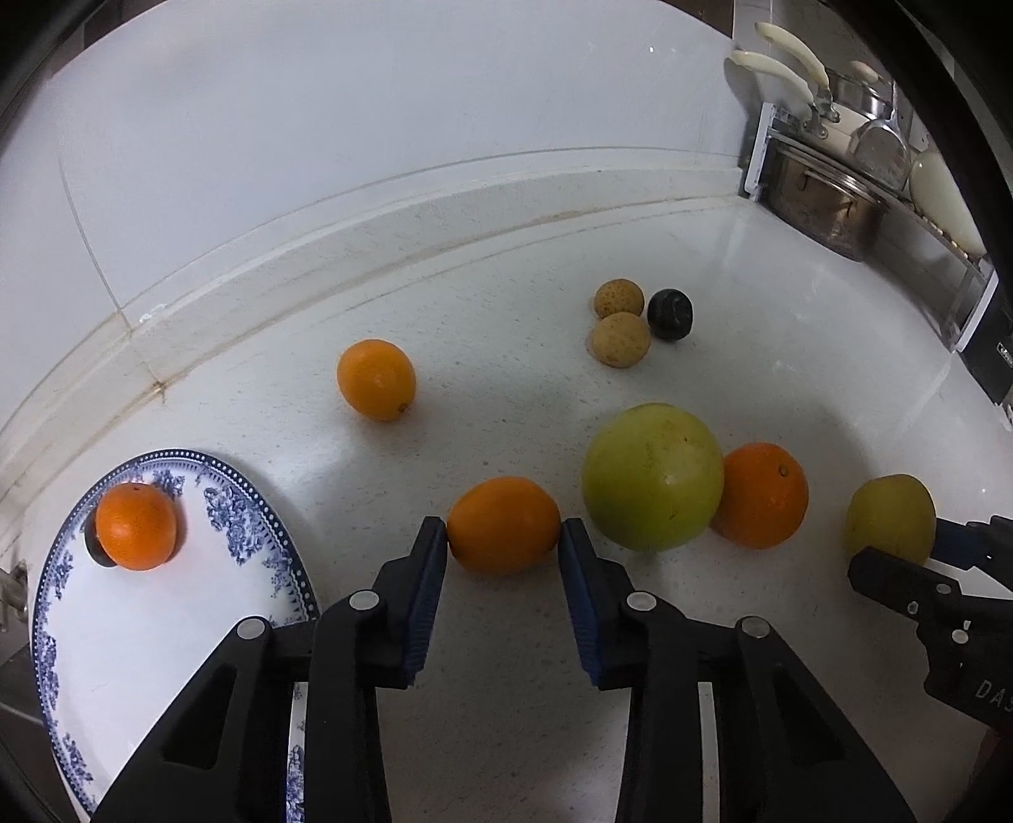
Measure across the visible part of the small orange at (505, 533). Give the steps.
Physical span ≈ 3.0 cm
Opposite edges: (494, 478), (513, 573)
Span in the image = √((513 - 494)² + (573 - 478)²) = 97 px
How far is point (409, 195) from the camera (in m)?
0.23
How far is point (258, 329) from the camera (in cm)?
21.2
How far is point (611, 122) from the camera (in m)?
0.26
